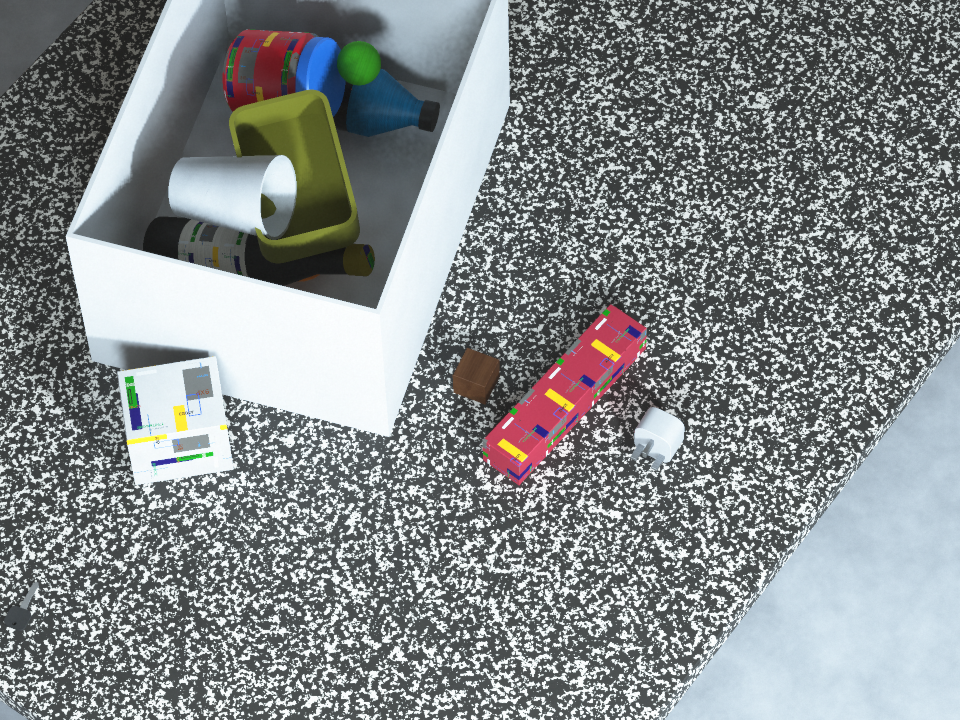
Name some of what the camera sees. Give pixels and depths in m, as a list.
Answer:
- ball (359, 63): 3.508 m
- box (175, 420): 3.373 m

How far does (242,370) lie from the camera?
343.3cm

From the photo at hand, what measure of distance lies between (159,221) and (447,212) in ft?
0.92

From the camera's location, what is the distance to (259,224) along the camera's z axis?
3.36 m

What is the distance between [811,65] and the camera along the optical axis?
3.67 metres

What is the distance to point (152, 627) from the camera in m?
3.36

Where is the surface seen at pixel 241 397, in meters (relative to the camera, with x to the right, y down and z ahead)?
(-0.228, 0.036, 3.479)

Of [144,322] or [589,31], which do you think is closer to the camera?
[144,322]

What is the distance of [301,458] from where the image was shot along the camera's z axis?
344.7cm

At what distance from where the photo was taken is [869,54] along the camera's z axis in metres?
3.68

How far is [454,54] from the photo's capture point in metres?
3.60

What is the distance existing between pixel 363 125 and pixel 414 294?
10.04 inches

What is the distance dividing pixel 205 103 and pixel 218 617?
0.58 metres

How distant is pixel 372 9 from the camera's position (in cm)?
357.6

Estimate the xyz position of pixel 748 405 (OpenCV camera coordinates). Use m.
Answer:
(0.255, 0.043, 3.468)

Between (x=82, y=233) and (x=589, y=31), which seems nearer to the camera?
(x=82, y=233)

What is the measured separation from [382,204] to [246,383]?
0.26m
